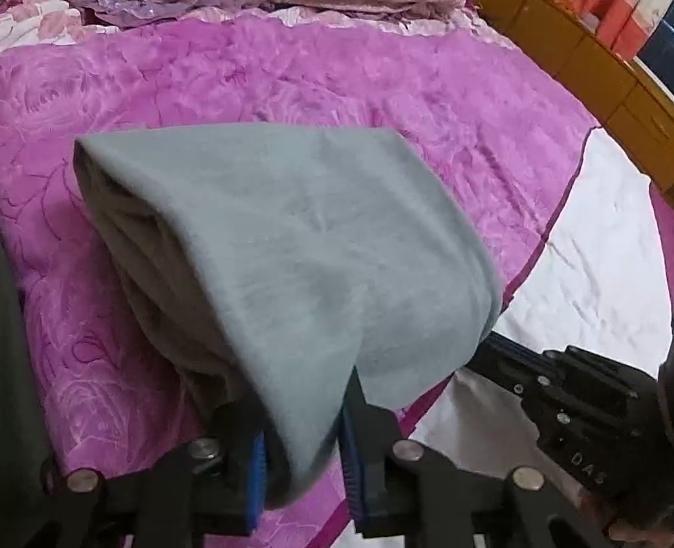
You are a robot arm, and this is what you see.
**Question:** How much is the distance from the surface at [24, 450] to the surface at [294, 367], in inches?
**Answer:** That's roughly 4 inches.

**Question:** Say the depth of the surface at [31, 339]. (in inches)
**Answer:** 5 inches from the camera.

**Question:** How far does the grey pants @ [289, 255] sit from the surface at [23, 55], in inches?
**Answer:** Around 11 inches.

**Question:** How far back from the lens is the surface at [54, 381], in inches?
**Answer:** Approximately 5 inches.

**Question:** Please tell me the depth of the grey pants @ [289, 255] as seen from the camera. (in inches)
**Answer:** It's about 4 inches away.

